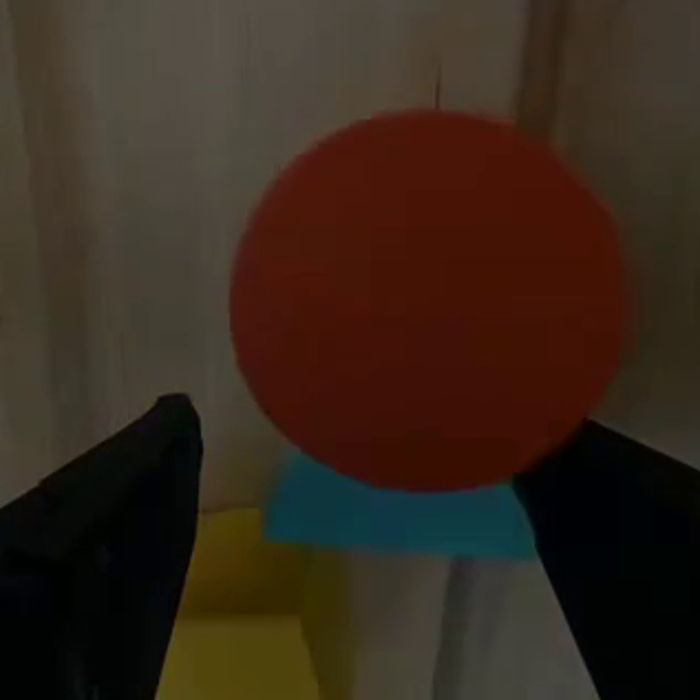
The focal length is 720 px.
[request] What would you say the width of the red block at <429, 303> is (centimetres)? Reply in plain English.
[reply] To grasp the red block at <429, 303>, the gripper must open about 2.9 centimetres.
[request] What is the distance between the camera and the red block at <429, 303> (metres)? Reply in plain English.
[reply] From where the picture was taken, the red block at <429, 303> is about 0.053 metres away.
